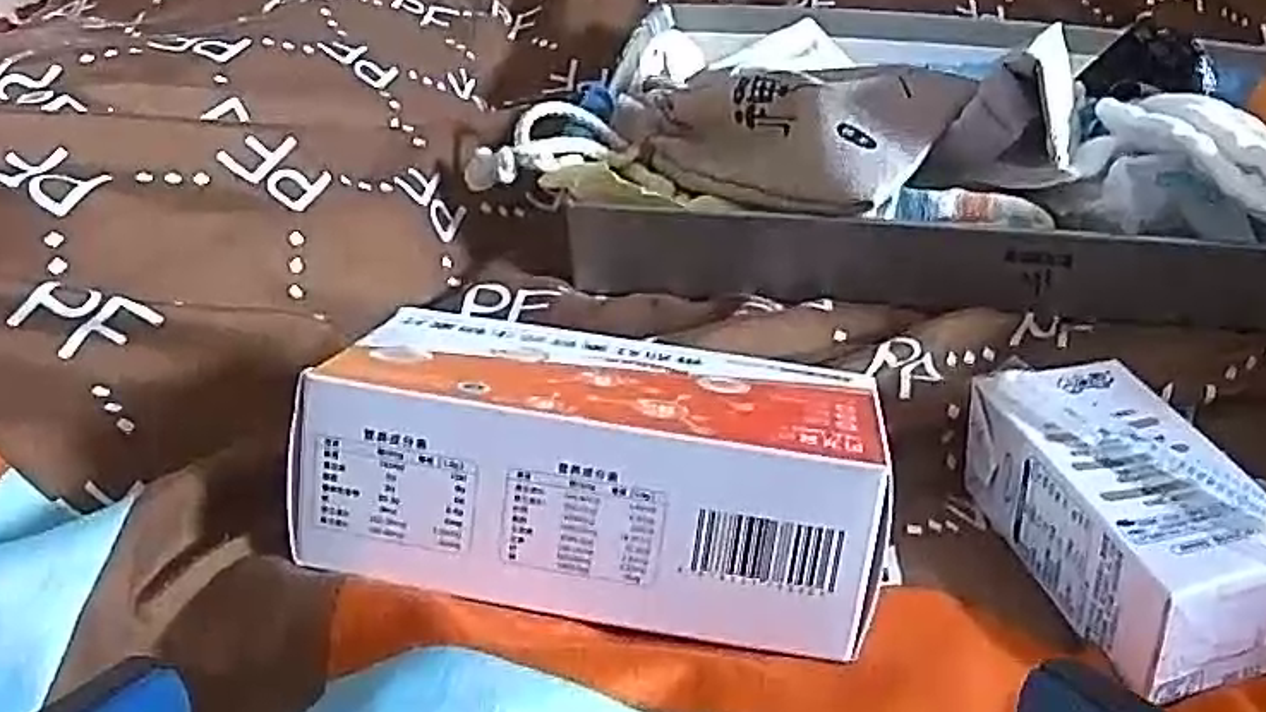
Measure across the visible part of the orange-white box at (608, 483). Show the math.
True size ≈ 12.9 cm
Endpoints: (289, 435), (891, 527)
Size in the image = sqrt((891 - 289)^2 + (527 - 435)^2) = 609 px
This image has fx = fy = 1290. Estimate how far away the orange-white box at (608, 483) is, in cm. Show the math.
Distance = focal length * true size / size in the image = 1290 * 12.9 / 609 = 27.3 cm
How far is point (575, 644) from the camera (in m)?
0.26
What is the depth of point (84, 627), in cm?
23.5
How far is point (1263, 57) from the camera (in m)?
0.60
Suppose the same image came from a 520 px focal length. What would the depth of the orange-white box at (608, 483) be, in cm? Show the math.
Distance = focal length * true size / size in the image = 520 * 12.9 / 609 = 11.0 cm
